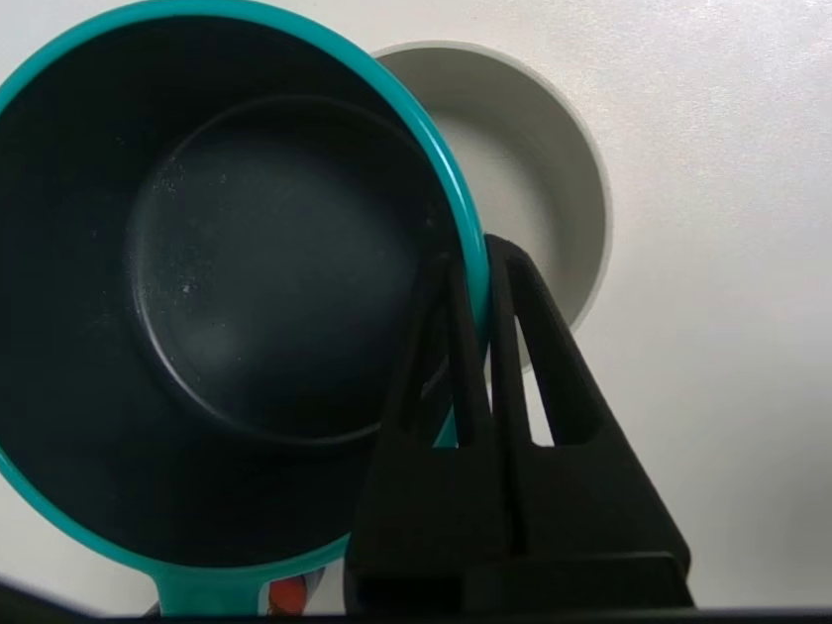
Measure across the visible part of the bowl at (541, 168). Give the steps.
Actual span ≈ 10.3 cm
Opposite edges: (449, 41), (599, 283)
Apparent span = sqrt((599 - 449)^2 + (283 - 41)^2) = 285 px
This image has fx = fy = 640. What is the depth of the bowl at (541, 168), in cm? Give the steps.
Distance from the camera = focal length * actual span / apparent span = 640 * 10.3 / 285 = 23.1 cm
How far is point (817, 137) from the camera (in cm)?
22.8
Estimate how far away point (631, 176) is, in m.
0.244
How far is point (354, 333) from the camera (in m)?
0.177
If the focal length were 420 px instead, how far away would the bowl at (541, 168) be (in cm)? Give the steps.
Distance from the camera = focal length * actual span / apparent span = 420 * 10.3 / 285 = 15.2 cm
